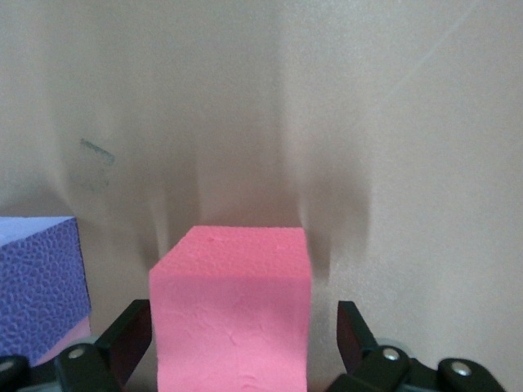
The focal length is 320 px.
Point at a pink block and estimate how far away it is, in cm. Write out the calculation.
Location: (231, 286)
Endpoints: (151, 309), (309, 309)
Span in pixels = 309 - 151 = 158 px
Real span ≈ 5.7 cm
Depth = focal length × real span / span in pixels = 320 × 5.7 / 158 = 11.5 cm
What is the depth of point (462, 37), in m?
0.143
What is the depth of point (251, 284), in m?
0.112
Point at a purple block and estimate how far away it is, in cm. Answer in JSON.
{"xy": [44, 297], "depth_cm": 15.1}
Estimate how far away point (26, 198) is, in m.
0.174
